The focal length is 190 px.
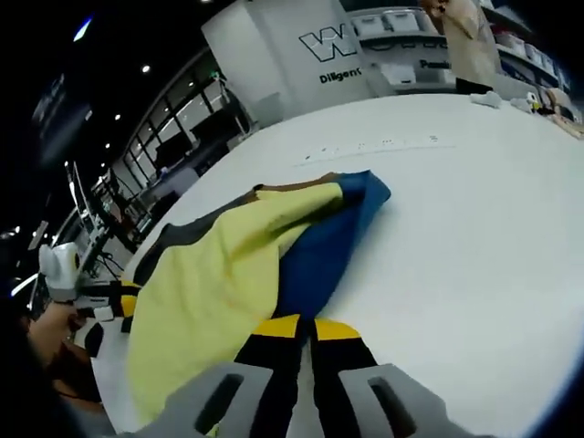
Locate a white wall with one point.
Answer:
[301,56]

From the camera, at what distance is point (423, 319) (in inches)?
3.59

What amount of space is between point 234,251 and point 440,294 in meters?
0.156

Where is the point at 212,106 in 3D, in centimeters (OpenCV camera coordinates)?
(-165.8, -222.5, 270.3)

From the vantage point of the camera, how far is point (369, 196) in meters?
0.142

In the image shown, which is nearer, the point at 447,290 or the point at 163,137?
the point at 447,290

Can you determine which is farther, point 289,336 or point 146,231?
point 146,231

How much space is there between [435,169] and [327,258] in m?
0.179

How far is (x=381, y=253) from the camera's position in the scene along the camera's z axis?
14.0 centimetres

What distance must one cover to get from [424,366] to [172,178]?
2.474m

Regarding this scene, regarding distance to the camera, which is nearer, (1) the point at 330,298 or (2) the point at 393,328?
(2) the point at 393,328

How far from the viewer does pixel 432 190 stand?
0.165 m

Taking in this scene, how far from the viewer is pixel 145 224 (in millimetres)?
3004

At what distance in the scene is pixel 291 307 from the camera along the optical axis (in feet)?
0.394

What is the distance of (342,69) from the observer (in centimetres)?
168.3

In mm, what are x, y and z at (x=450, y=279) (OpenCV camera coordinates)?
(100, 35, 100)

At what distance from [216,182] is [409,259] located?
1.604 ft

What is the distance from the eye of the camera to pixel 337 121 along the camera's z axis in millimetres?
489
